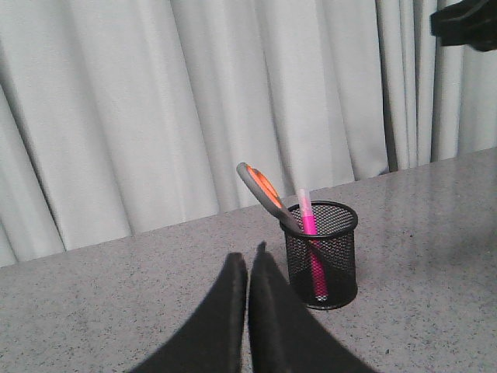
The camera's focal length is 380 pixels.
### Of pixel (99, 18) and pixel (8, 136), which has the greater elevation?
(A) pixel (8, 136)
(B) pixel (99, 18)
B

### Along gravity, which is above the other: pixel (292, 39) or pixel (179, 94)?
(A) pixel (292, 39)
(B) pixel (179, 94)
A

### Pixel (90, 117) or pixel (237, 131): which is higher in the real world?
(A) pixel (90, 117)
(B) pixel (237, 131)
A

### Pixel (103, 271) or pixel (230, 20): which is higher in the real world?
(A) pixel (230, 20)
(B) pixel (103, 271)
A

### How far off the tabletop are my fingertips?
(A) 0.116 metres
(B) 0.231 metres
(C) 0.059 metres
B

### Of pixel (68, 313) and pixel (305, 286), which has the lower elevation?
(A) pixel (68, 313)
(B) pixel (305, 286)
A

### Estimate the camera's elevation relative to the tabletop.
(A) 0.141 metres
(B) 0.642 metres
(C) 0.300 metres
C

